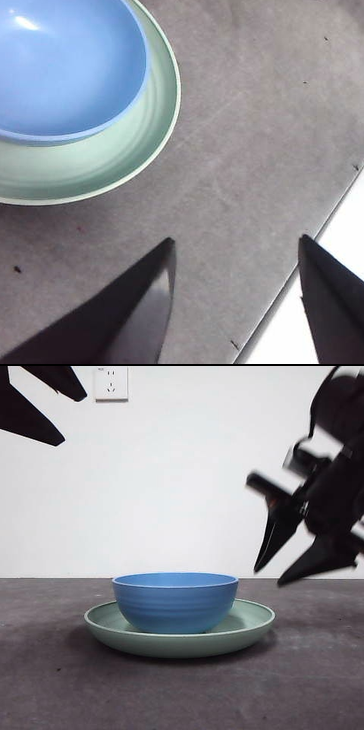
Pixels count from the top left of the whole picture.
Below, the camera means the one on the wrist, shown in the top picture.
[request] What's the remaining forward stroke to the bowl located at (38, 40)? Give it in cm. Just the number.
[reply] 18.5
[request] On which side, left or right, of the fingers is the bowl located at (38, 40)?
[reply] left
